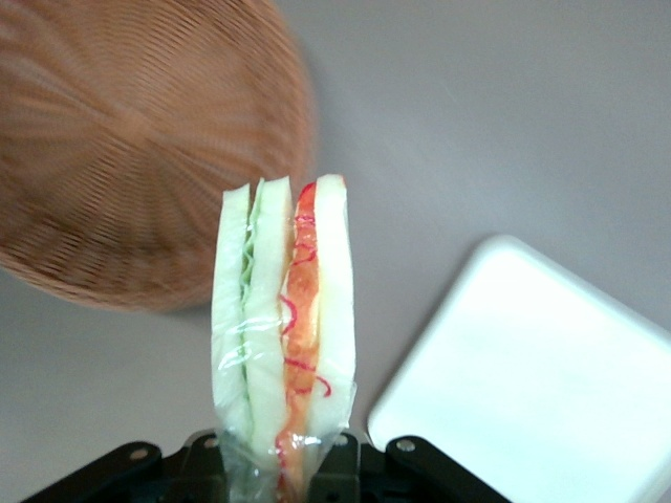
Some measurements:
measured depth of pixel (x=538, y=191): 15.7 inches
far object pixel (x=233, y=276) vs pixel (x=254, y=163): pixel (x=254, y=163)
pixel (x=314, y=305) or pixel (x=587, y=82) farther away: pixel (x=587, y=82)
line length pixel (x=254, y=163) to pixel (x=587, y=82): 12.6 inches
